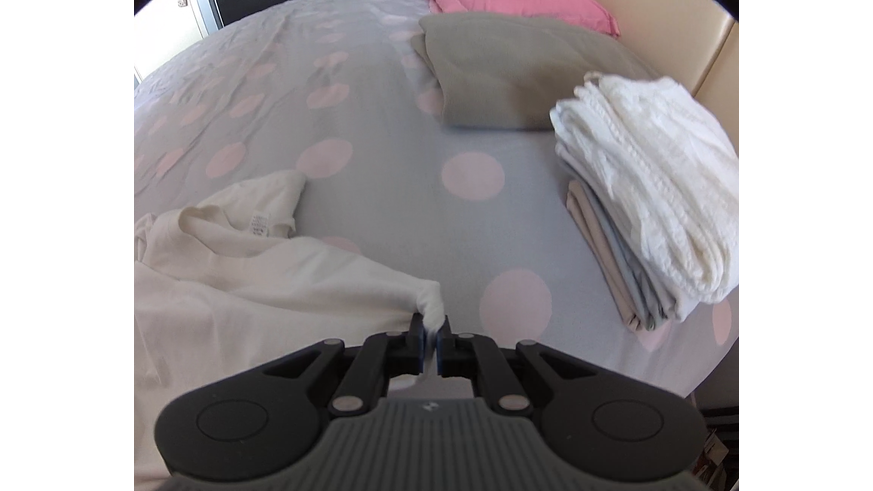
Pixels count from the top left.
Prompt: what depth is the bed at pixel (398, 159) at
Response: around 31.6 cm

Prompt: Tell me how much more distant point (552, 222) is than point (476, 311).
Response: around 4.3 cm

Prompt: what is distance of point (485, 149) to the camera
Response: around 32.7 cm

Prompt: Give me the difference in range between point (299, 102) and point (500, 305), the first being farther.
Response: around 12.5 cm

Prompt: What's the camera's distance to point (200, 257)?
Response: around 18.7 cm

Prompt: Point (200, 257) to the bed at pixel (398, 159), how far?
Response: around 23.7 cm

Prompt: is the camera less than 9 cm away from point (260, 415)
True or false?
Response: true

